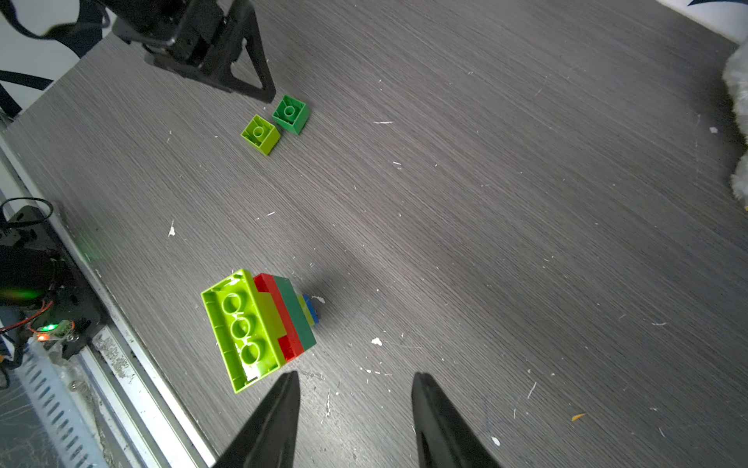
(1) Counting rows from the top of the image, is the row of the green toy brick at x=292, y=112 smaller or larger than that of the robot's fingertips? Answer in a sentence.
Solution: The row number is smaller for the green toy brick at x=292, y=112.
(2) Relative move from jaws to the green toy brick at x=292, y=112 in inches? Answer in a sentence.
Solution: Shift 3.4 inches left, 2.8 inches up and 11.1 inches forward.
